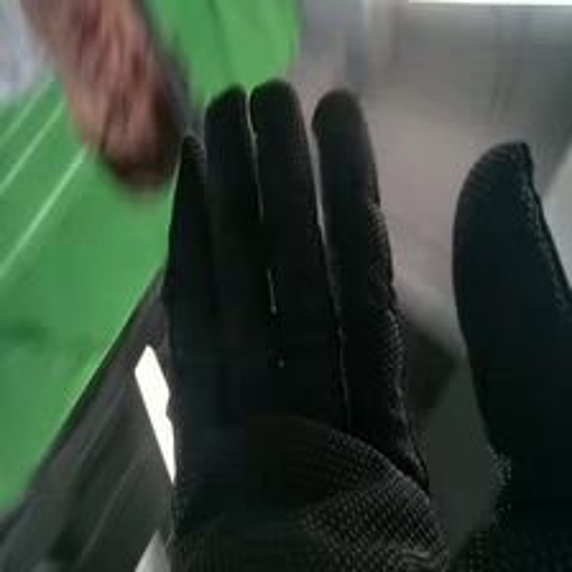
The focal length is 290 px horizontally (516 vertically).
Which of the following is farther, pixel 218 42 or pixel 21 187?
pixel 218 42

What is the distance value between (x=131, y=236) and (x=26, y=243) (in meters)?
0.304

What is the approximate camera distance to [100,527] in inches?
70.72

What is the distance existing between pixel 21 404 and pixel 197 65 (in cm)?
101.3

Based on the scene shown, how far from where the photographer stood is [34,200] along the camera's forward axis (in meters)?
0.899

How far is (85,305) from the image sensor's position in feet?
3.497

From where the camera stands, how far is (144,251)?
116.3 cm

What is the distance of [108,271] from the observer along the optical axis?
108.9 cm

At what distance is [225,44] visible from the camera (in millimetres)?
1342

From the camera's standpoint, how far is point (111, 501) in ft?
6.017

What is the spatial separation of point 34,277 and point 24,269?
1.15 inches

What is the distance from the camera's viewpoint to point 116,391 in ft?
6.842

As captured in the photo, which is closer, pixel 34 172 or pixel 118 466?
pixel 34 172

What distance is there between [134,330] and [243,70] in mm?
1504

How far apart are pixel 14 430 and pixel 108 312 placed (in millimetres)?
366

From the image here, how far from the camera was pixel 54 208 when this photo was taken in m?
0.936

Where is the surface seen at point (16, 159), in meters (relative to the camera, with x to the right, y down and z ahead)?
(-0.808, -0.208, 0.849)

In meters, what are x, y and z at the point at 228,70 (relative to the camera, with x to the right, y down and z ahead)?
(-0.293, -0.582, 1.390)

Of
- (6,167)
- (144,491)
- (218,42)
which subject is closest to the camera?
(6,167)

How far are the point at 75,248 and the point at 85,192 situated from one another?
0.397ft

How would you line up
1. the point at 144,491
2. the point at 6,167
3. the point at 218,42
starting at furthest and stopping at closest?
the point at 144,491 > the point at 218,42 > the point at 6,167

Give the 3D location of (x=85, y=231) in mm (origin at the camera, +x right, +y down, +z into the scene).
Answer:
(-718, -105, 1008)

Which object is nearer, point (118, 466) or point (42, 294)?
point (42, 294)
